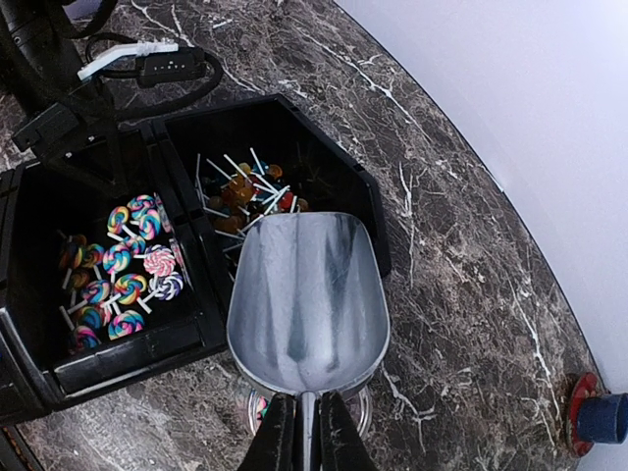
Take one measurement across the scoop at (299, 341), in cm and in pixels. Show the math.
Physical span: about 5.4 cm
Edges: (229, 341), (388, 341)
Span in pixels = 388 - 229 = 159 px
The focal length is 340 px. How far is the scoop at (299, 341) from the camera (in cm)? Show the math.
Distance from the camera = focal length * physical span / span in pixels = 340 * 5.4 / 159 = 11.5 cm
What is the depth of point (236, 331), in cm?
11.2
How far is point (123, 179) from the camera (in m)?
0.236
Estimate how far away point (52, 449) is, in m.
0.197
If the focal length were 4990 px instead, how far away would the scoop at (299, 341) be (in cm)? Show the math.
Distance from the camera = focal length * physical span / span in pixels = 4990 * 5.4 / 159 = 169.5 cm
